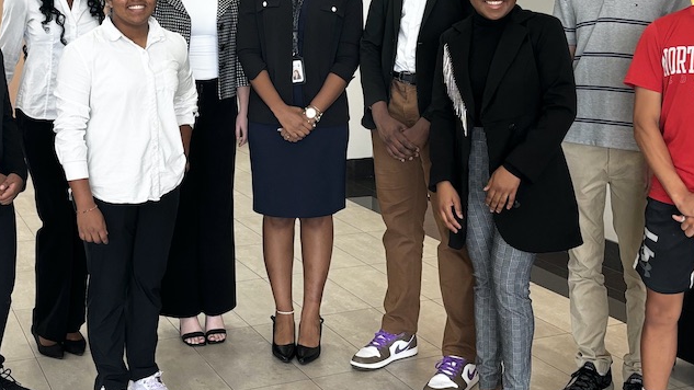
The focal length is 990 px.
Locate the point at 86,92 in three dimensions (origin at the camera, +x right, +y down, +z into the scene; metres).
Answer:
(-0.79, -0.31, 2.93)

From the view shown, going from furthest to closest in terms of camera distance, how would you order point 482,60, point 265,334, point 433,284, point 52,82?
point 433,284
point 265,334
point 52,82
point 482,60

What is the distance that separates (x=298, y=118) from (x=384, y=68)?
35cm

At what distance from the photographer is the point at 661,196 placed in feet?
9.48

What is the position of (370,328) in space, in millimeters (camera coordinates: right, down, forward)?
(95, 564, 4233)

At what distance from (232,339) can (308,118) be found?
108 centimetres

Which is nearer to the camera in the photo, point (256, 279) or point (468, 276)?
point (468, 276)

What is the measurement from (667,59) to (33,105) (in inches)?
82.2

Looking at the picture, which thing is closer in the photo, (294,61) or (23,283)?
(294,61)

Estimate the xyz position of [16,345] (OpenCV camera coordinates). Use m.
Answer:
(-1.33, 0.61, 3.91)

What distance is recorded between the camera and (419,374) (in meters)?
3.70

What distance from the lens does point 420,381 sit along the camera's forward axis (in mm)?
3626

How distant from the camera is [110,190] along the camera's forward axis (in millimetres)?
2981

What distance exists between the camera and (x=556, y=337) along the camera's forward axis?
4.12 meters

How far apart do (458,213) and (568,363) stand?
111 cm

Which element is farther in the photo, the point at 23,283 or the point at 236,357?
the point at 23,283

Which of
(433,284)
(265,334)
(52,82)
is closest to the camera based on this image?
(52,82)

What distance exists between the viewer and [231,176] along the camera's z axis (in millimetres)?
3862

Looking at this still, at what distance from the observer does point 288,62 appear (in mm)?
3518

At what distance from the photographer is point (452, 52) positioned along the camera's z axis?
9.73 ft

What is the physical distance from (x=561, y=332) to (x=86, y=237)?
2120 mm

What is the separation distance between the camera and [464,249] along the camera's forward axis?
327 centimetres

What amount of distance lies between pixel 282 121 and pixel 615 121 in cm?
112
